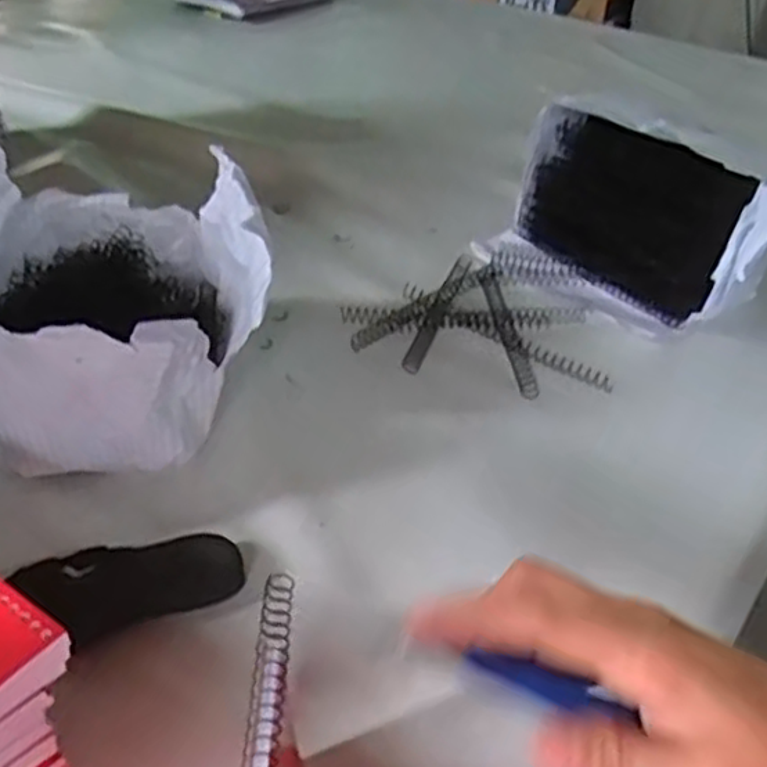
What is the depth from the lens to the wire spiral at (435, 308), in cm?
63.4
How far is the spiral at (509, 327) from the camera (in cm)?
63.1
